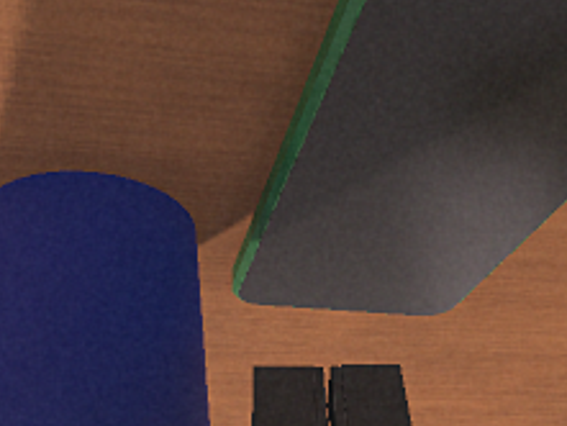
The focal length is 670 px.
| the phone at (496, 68) depth estimate | 4.6 inches |
| more remote of the spot at pixel (321, 332) and the spot at pixel (398, 247) | The spot at pixel (321, 332) |
| less depth (the spot at pixel (262, 142) vs the cup at (52, 409)) | The cup at (52, 409) |
